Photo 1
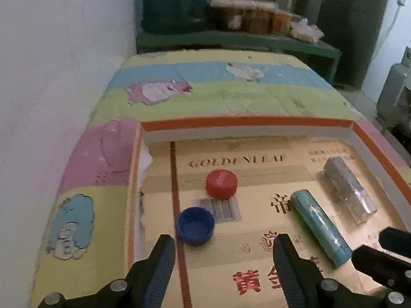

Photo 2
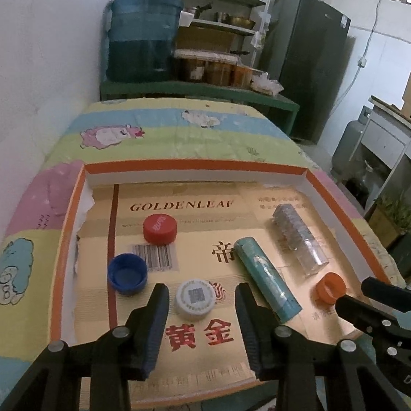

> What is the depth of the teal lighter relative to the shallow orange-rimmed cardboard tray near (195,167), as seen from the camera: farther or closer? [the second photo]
closer
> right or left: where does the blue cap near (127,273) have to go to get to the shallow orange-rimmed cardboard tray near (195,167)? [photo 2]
right
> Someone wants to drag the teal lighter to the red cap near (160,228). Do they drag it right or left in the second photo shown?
left
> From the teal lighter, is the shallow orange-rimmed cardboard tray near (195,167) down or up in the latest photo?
up
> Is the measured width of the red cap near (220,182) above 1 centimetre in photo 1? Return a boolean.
true
